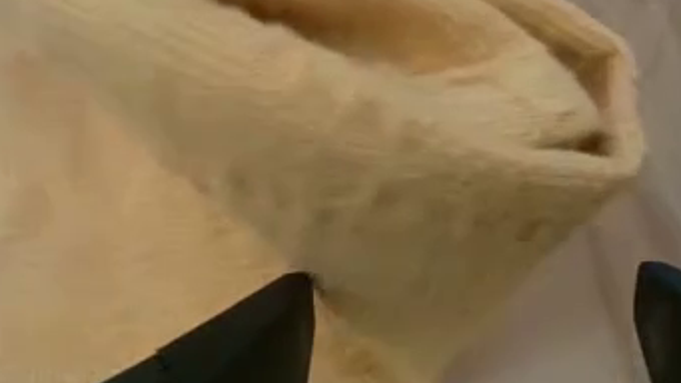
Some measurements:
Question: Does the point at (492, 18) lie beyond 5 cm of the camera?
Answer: yes

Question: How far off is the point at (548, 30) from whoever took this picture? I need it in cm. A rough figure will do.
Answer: 10

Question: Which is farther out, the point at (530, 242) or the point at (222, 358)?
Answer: point at (530, 242)

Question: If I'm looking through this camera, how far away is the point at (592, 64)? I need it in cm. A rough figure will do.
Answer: 10

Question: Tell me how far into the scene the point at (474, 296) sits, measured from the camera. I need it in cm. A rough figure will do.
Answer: 11

